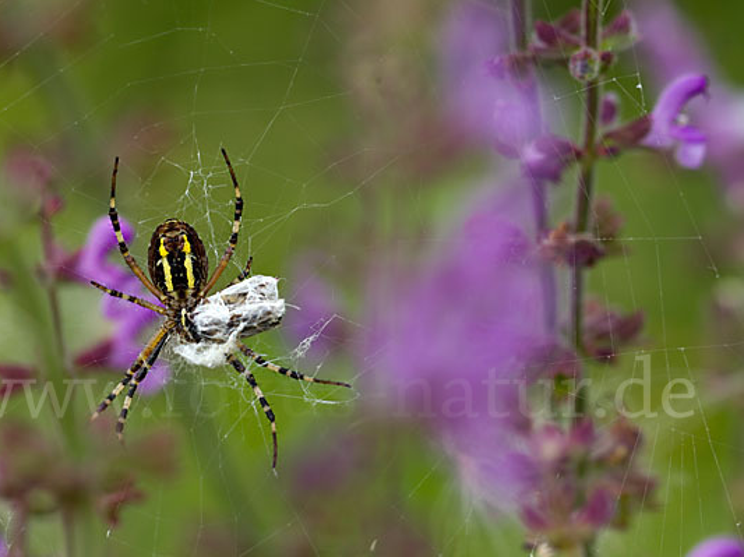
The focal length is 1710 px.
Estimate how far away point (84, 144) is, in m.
0.21
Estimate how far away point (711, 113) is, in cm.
23.0
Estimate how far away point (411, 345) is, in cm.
21.3
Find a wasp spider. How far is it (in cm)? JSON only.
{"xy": [183, 305], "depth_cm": 20.9}
